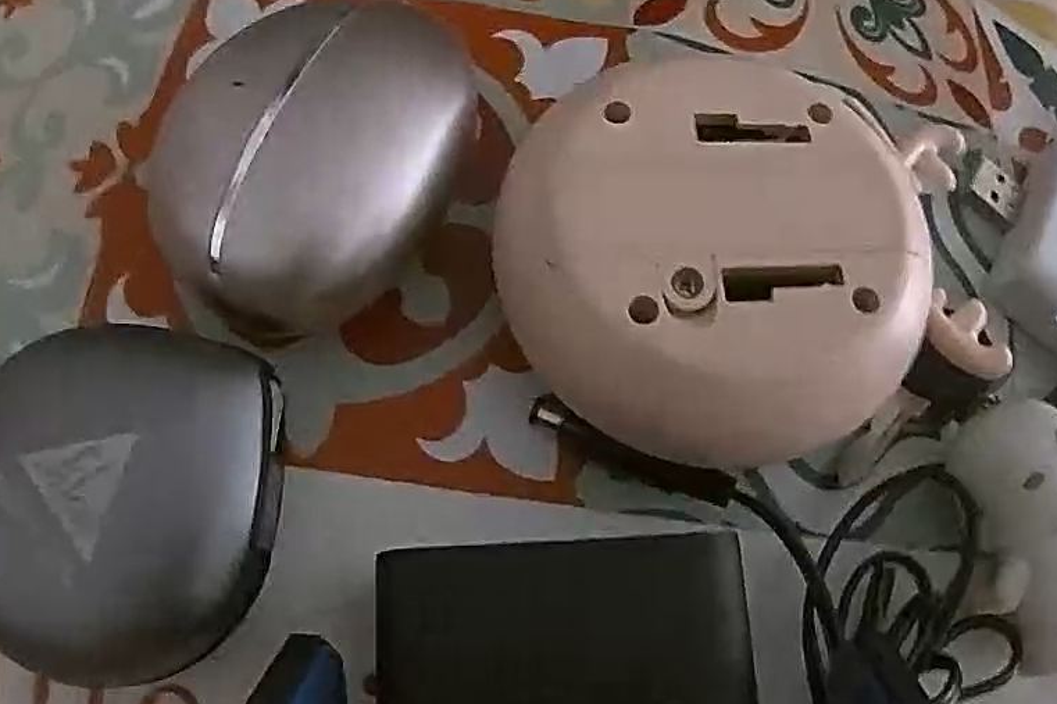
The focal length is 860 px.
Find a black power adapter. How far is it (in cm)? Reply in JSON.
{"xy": [568, 690], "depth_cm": 10.5}
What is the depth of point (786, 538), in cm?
14.7
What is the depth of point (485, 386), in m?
0.144
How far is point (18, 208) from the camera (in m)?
0.133
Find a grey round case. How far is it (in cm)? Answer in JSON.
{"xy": [113, 465], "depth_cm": 10.3}
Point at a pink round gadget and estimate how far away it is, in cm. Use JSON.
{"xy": [716, 271], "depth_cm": 11.9}
